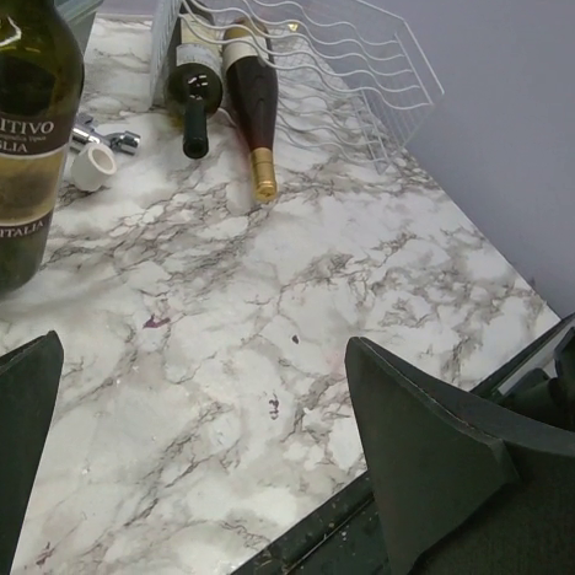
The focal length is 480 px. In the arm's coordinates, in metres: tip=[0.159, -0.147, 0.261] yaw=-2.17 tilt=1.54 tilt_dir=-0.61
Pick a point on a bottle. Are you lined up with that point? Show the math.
Bottle: at (9, 70)
Going straight down, the gripper lands at: (85, 520)
Offset right in the picture ≈ -0.096 m
Offset up in the picture ≈ 0.150 m
Picture right, in the arm's axes = (cos(yaw), sin(yaw)) = (cos(-2.17), sin(-2.17)) = (-0.564, -0.826)
Picture up, in the arm's axes = (-sin(yaw), cos(yaw)) = (0.826, -0.564)
Move = offset right * picture right + offset up * picture up = -0.096 * (-0.564, -0.826) + 0.150 * (0.826, -0.564) = (0.178, -0.005) m
Goal = tip + move = (0.159, -0.147) + (0.178, -0.005) = (0.337, -0.152) m
Distance to move = sqrt(0.178^2 + (-0.005)^2) = 0.178 m
Lined up (within 0.02 m)? 0.178 >= 0.02, so no
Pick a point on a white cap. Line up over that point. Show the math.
White cap: at (93, 166)
Going straight down, the gripper lands at: (85, 520)
Offset right in the picture ≈ -0.052 m
Offset up in the picture ≈ 0.294 m
Picture right, in the arm's axes = (cos(yaw), sin(yaw)) = (cos(-2.17), sin(-2.17)) = (-0.564, -0.826)
Picture up, in the arm's axes = (-sin(yaw), cos(yaw)) = (0.826, -0.564)
Move = offset right * picture right + offset up * picture up = -0.052 * (-0.564, -0.826) + 0.294 * (0.826, -0.564) = (0.272, -0.123) m
Goal = tip + move = (0.159, -0.147) + (0.272, -0.123) = (0.431, -0.270) m
Distance to move = sqrt(0.272^2 + (-0.123)^2) = 0.299 m
Already lined up (within 0.02 m)? 0.299 >= 0.02, so no
